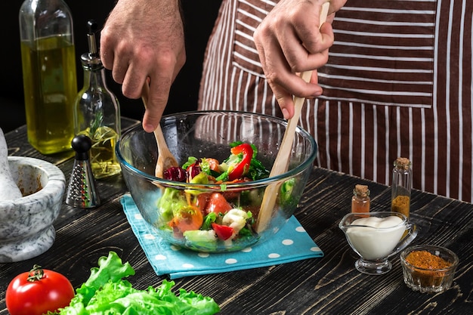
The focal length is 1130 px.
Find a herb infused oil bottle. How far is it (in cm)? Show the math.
Pixel: (97, 112)
Endpoints: (88, 22), (104, 176)
Apparent span = √((104 − 88)² + (176 − 22)²) = 155 px
Real span ≈ 21.3 cm
Distance from the camera = focal length × real span ÷ apparent span = 1130 × 21.3 ÷ 155 = 155.3 cm
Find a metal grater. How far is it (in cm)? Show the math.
Pixel: (81, 177)
Endpoints: (81, 134), (82, 207)
Apparent span = √((82 − 81)² + (207 − 134)²) = 73 px
Real span ≈ 9.3 cm
Distance from the camera = focal length × real span ÷ apparent span = 1130 × 9.3 ÷ 73 = 144.0 cm
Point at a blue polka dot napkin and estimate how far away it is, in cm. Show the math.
Pixel: (219, 261)
Endpoints: (140, 245), (322, 254)
Apparent span = √((322 − 140)² + (254 − 245)²) = 182 px
Real span ≈ 21.4 cm
Distance from the camera = focal length × real span ÷ apparent span = 1130 × 21.4 ÷ 182 = 132.9 cm
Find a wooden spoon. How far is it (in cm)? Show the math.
Pixel: (160, 142)
Endpoints: (144, 84), (162, 177)
Apparent span = √((162 − 144)² + (177 − 84)²) = 95 px
Real span ≈ 12.0 cm
Distance from the camera = focal length × real span ÷ apparent span = 1130 × 12.0 ÷ 95 = 142.7 cm
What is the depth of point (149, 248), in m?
1.337
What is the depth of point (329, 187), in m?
1.496
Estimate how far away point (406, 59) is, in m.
1.592
